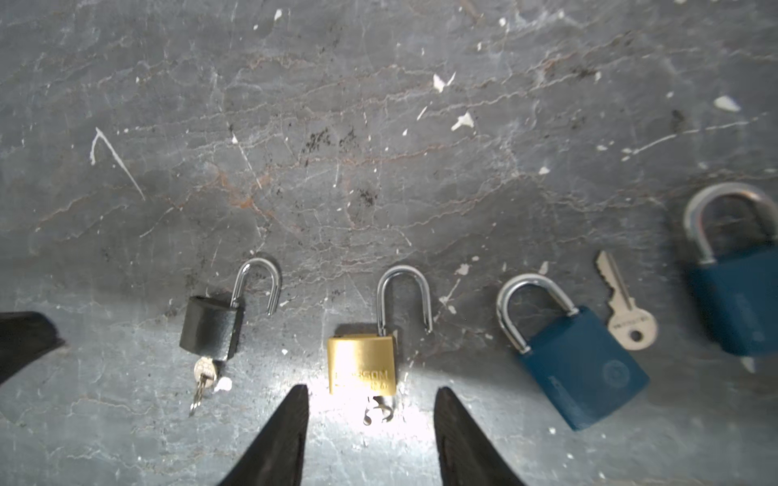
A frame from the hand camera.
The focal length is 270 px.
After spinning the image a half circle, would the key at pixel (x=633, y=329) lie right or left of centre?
left
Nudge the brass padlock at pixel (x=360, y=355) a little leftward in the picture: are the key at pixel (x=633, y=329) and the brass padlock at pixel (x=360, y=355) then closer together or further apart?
further apart
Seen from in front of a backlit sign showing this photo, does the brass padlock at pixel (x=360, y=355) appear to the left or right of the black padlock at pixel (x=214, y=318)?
right
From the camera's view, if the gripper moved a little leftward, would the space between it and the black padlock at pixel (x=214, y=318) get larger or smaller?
smaller
